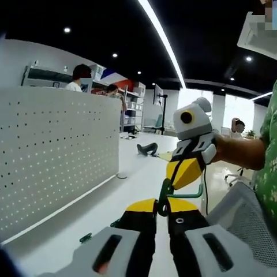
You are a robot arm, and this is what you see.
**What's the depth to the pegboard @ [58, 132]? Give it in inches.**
roughly 11.8 inches

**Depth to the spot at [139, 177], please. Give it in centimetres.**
roughly 59.8 centimetres

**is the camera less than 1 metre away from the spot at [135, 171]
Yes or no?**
yes

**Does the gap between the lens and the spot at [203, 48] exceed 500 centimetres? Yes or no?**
no

